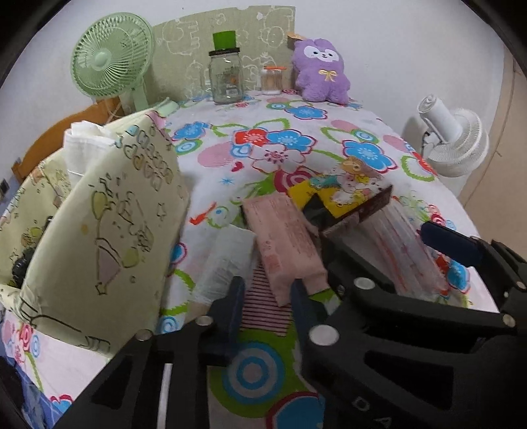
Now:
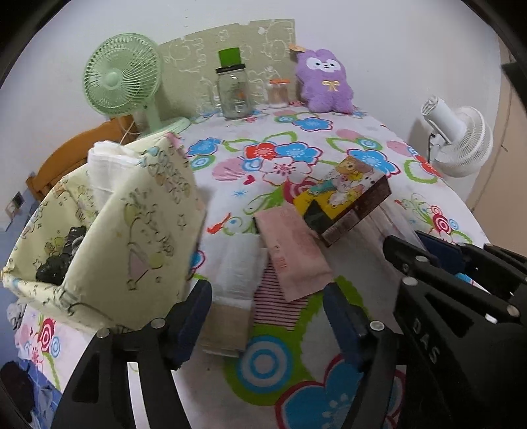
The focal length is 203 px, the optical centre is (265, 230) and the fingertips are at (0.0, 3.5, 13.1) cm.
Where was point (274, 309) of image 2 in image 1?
[263, 312]
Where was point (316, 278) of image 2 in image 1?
[310, 279]
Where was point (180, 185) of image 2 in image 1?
[161, 170]
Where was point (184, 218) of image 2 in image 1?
[164, 207]
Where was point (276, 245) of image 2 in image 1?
[266, 240]
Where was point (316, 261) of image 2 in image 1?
[311, 260]
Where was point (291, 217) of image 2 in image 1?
[284, 209]
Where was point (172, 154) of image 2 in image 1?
[153, 135]
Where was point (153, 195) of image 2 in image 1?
[128, 181]
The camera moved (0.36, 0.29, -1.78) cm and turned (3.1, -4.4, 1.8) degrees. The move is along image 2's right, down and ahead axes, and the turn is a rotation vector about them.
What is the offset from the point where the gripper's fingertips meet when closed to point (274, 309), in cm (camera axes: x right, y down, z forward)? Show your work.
Match in image 1: (263, 312)
Lens distortion: small
Without the rotation = (263, 312) rotated by (-3.1, 4.4, -1.8) degrees = (282, 325)
Shift in y = 325 - 309 = 16 px
Pixels from centre = 325 - 230 = 95 px
Depth = (focal length · move down - pixels from centre · move ahead) / shift = (203 · 0.29 - 95 · (-1.78)) / 16 = (58.87 - (-169.1)) / 16 = 227.97 / 16 = 14.2 cm
Right of the camera ≈ 0.6 cm
Down from the camera ≈ 5.8 cm
From the fingertips = (right, down, depth) - fingertips = (0.6, 5.8, 14.2) - (0.0, 3.5, 13.1) = (0.6, 2.3, 1.1) cm
Between the fingers? no
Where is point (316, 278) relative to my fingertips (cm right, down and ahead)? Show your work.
Match in image 1: (310, 279)
Lens distortion: small
Without the rotation = (310, 279) rotated by (-3.1, 4.4, -1.8) degrees = (329, 290)
Shift in x = 329 - 316 = 13 px
Pixels from centre = 329 - 265 = 64 px
Depth = (focal length · move right - pixels from centre · move ahead) / shift = (203 · 0.36 - 64 · (-1.78)) / 13 = (73.08 - (-113.92)) / 13 = 187 / 13 = 14.4 cm
Right of the camera ≈ 3.8 cm
Down from the camera ≈ 3.5 cm
From the fingertips = (right, down, depth) - fingertips = (3.8, 3.5, 14.4) - (0.0, 3.5, 13.1) = (3.8, 0.0, 1.3) cm
Between the fingers? maybe
